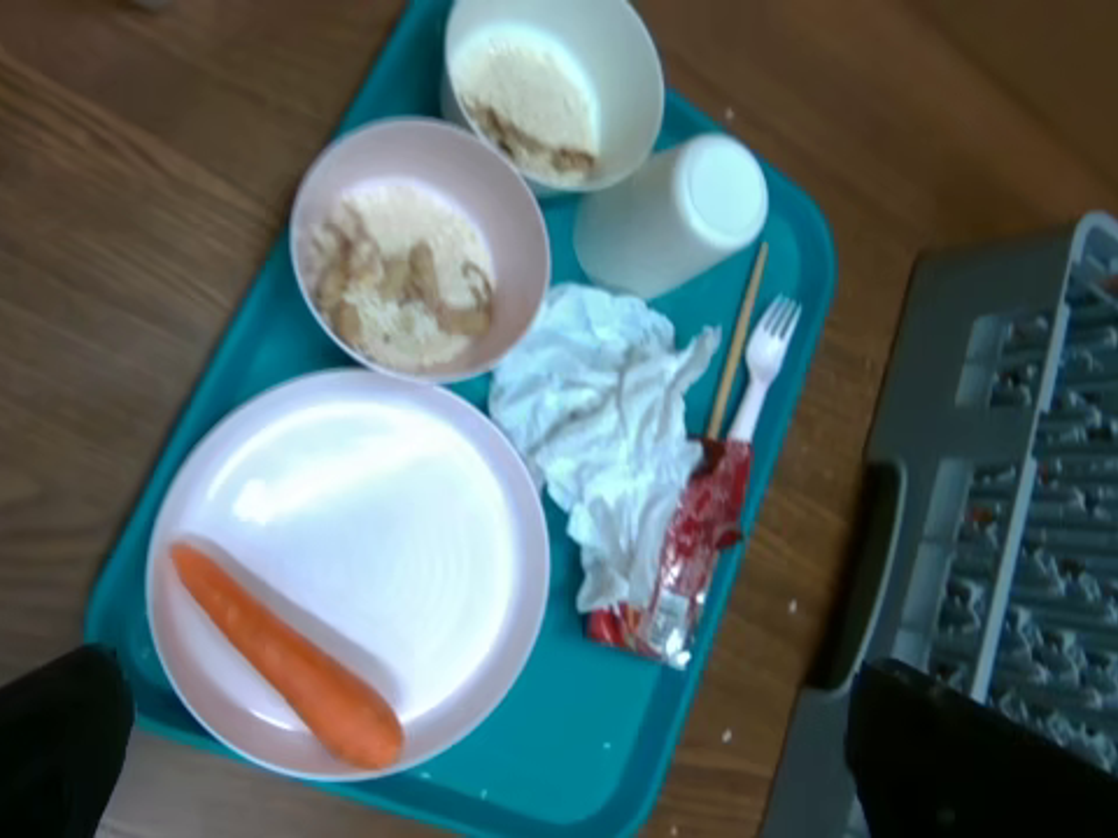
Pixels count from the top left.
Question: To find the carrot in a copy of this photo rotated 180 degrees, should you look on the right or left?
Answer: right

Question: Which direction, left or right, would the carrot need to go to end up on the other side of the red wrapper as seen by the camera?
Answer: right

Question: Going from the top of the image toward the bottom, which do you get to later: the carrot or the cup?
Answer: the carrot

